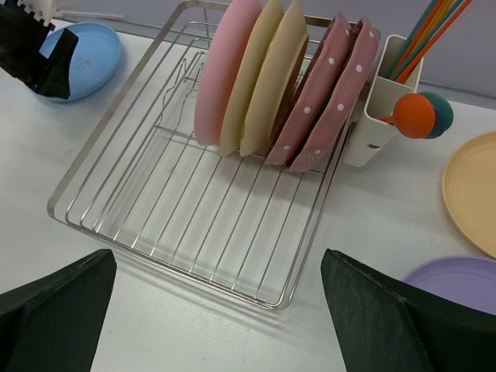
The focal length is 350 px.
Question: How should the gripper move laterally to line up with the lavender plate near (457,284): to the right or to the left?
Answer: right

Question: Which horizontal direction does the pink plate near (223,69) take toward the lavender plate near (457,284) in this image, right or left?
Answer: right

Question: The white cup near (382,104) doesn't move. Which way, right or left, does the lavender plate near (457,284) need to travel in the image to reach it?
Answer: left

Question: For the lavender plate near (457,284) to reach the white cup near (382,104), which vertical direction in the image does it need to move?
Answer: up

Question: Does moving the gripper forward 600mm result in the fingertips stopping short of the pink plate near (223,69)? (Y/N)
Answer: N

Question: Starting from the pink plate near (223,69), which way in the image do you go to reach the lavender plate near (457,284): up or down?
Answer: down

